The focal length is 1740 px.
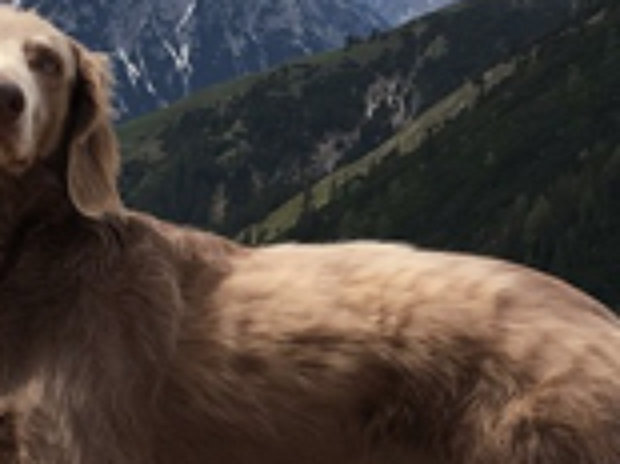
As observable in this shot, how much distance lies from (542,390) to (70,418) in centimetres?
193

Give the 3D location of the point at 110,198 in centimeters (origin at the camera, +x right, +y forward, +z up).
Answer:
(-86, 747, 15)

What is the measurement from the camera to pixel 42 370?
23.9 ft

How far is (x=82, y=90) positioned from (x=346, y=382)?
1765 mm

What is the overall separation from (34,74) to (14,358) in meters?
1.22

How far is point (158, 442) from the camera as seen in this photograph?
7406 millimetres

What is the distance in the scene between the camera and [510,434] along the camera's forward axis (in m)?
6.86

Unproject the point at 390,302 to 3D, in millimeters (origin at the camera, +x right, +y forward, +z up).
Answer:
(329, 7277, -292)

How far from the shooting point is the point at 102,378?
728 centimetres

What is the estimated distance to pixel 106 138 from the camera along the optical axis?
25.2 ft

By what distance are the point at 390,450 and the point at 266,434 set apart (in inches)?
20.9

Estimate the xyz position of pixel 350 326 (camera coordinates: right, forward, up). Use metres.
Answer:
(0.16, 7.26, -0.39)

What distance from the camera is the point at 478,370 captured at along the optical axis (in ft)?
23.1

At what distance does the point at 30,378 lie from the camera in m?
7.32

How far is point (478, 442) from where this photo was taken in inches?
275

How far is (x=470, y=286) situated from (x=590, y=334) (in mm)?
524

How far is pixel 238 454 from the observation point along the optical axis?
746cm

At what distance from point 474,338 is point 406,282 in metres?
0.45
